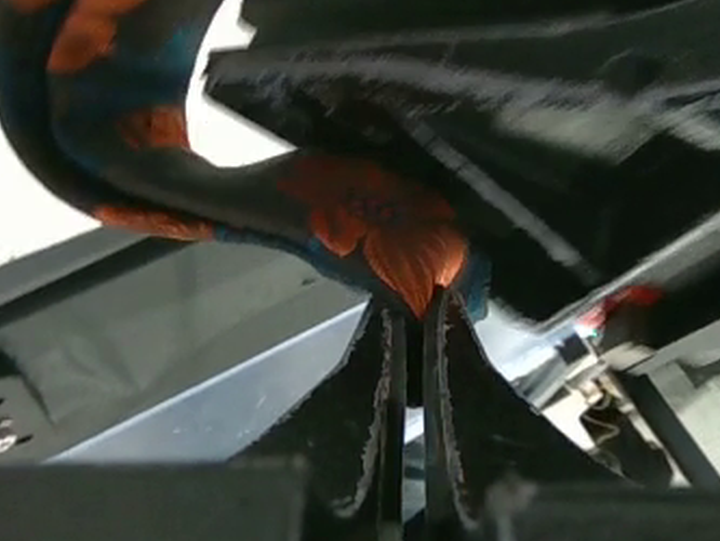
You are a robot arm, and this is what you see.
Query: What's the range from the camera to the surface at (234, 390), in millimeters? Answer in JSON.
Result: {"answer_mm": 402}
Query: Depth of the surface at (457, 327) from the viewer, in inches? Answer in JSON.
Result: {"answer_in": 4.7}
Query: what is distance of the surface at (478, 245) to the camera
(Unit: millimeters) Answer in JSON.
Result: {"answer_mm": 163}
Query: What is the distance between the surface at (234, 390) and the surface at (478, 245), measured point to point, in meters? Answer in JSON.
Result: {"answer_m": 0.259}
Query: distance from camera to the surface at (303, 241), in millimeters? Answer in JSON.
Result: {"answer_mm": 139}
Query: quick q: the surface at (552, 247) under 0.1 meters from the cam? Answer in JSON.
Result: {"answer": false}
